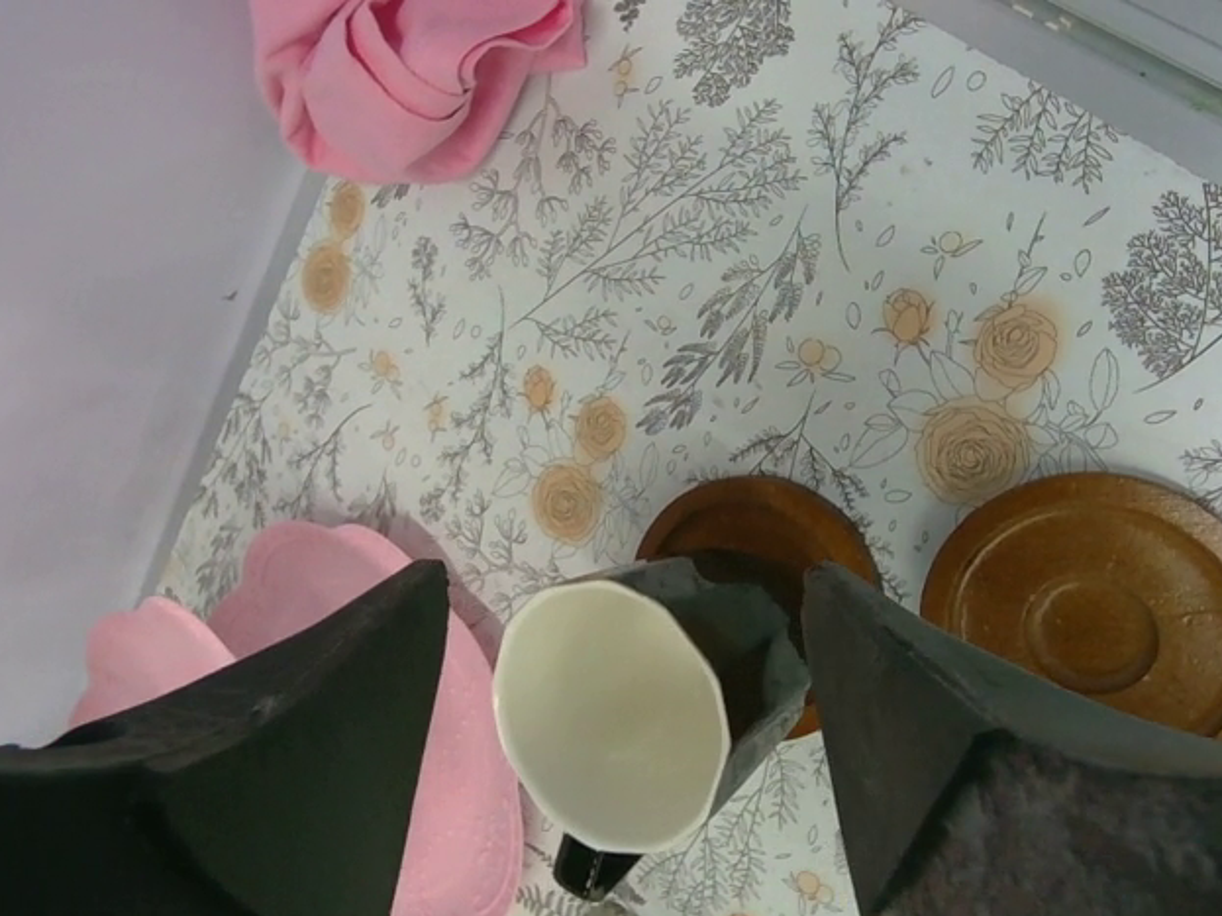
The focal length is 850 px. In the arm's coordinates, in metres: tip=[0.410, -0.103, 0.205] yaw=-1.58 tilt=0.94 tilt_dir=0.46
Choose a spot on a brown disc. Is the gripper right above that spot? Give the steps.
Brown disc: pixel (1095, 579)
Where the gripper would land: (907, 496)
Gap right in the picture ≈ 0.063 m
Gap up in the picture ≈ -0.024 m
Picture right, in the arm's axes = (cos(yaw), sin(yaw)) = (cos(-1.58), sin(-1.58)) = (-0.009, -1.000)
Picture up, in the arm's axes = (-sin(yaw), cos(yaw)) = (1.000, -0.009)
Move = gap right × picture right + gap up × picture up = 0.063 × (-0.009, -1.000) + (-0.024) × (1.000, -0.009) = (-0.025, -0.063) m
New position = tip + move = (0.410, -0.103) + (-0.025, -0.063) = (0.385, -0.166) m
Distance to move = √((-0.025)² + (-0.063)²) = 0.068 m
Lined up (within 0.02 m)? 0.068 ≥ 0.02, so no
